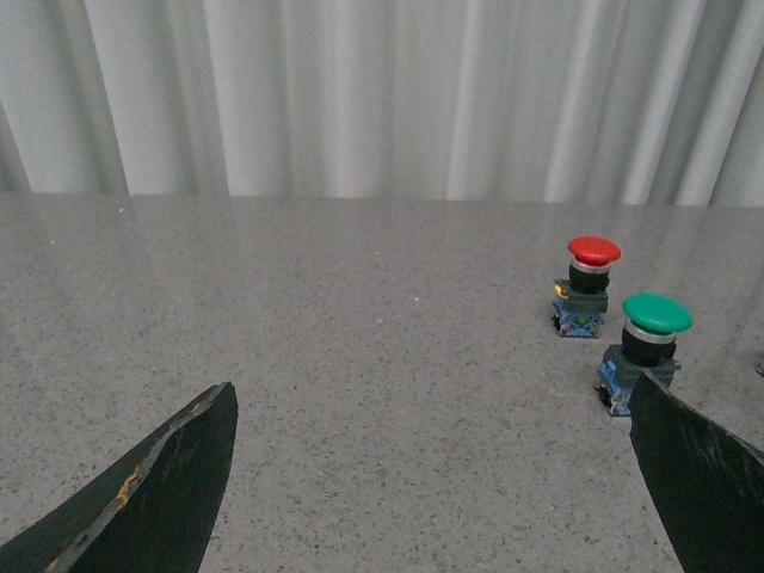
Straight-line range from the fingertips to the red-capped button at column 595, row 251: thirty centimetres.
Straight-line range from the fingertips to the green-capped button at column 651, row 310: twenty-four centimetres.
